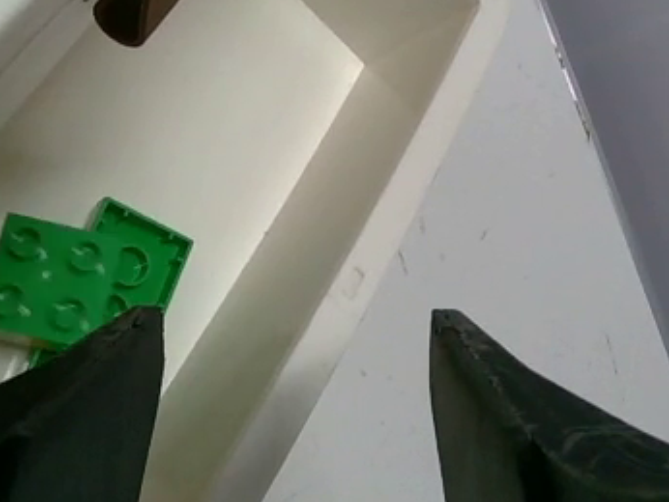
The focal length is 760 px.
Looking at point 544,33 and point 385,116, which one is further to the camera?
point 544,33

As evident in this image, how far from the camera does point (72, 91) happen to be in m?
0.244

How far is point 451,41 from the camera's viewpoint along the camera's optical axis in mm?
265

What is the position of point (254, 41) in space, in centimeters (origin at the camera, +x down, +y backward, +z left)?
(-7.9, -28.6, 3.0)

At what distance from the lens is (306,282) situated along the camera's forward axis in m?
0.224

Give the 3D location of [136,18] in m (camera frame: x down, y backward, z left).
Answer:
(-0.046, -0.147, 0.039)

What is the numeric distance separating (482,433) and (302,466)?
0.902 feet

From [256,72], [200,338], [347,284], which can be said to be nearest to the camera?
[347,284]

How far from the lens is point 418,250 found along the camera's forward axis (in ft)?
1.379

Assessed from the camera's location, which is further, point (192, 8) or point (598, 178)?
point (598, 178)

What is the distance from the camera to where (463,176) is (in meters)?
0.447

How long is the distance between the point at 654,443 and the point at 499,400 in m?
0.019

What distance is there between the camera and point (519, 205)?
1.538ft

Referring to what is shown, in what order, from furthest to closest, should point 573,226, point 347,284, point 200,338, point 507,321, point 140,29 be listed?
point 573,226
point 507,321
point 200,338
point 347,284
point 140,29

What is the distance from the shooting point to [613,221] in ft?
1.690

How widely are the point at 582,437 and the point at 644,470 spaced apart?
0.039 feet

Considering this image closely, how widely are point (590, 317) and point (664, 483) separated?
44.2 cm

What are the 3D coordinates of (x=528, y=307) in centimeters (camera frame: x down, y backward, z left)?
(3.4, -45.8, -11.6)

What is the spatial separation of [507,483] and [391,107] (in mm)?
201

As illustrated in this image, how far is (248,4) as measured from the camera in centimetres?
28.6

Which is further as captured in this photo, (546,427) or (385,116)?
(385,116)

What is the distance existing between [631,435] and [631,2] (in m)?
0.501

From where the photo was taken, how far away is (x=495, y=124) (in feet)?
1.539
